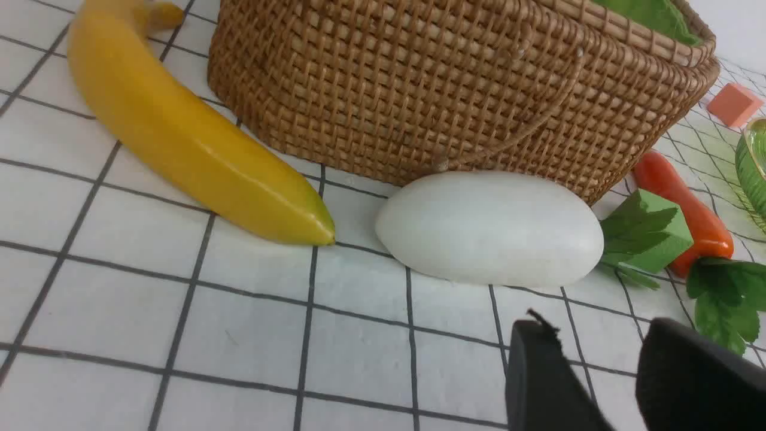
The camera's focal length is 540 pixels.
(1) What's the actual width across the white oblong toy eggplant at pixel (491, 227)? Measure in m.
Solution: 0.058 m
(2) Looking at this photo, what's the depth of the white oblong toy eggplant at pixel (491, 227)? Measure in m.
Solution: 0.263 m
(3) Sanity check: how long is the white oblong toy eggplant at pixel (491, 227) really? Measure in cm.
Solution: 12.0 cm
